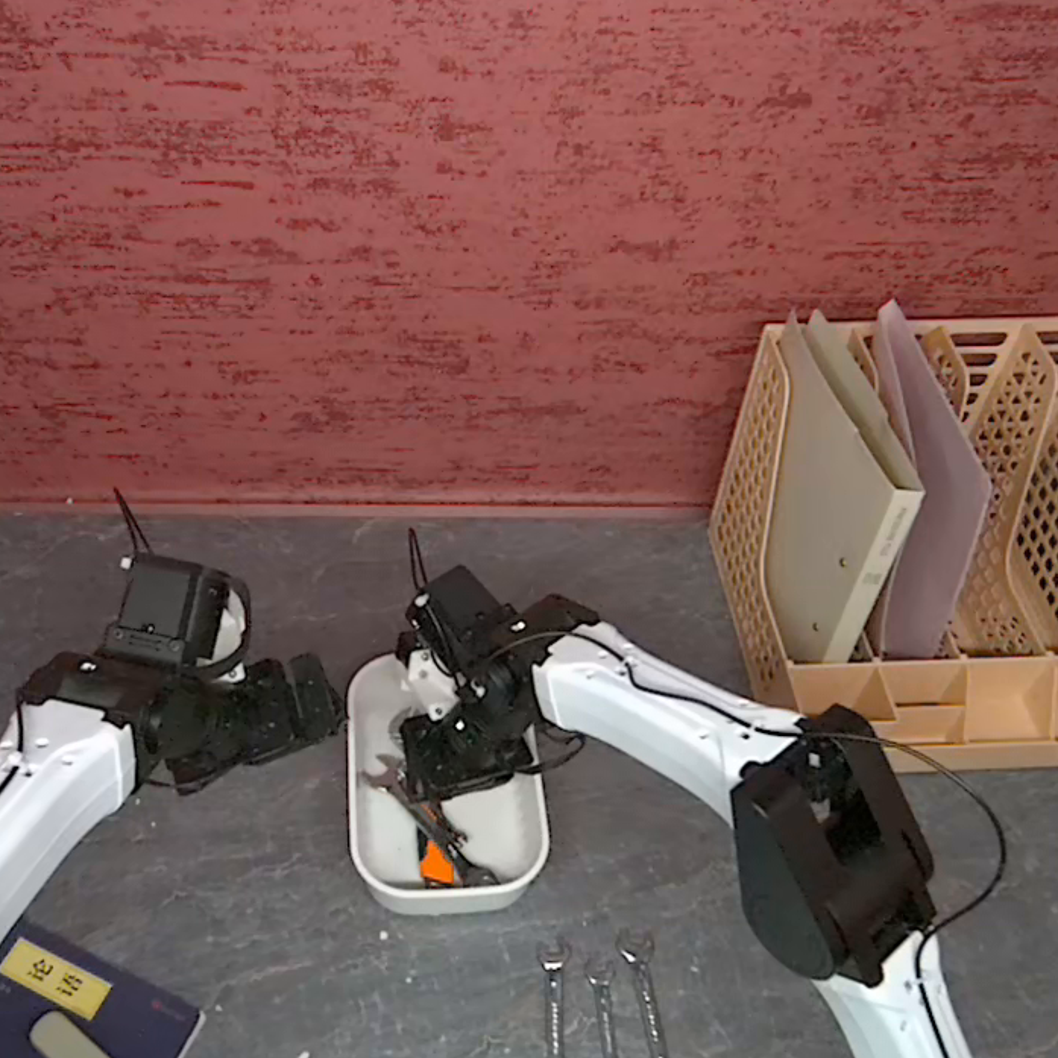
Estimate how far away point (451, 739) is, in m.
0.869
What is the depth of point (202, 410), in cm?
116.0
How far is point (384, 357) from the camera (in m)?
1.109
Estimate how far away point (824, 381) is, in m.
0.909
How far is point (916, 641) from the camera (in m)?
1.037
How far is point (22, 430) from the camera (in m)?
1.186
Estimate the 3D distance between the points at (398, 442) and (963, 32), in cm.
62.2
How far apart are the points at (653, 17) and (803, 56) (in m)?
0.130
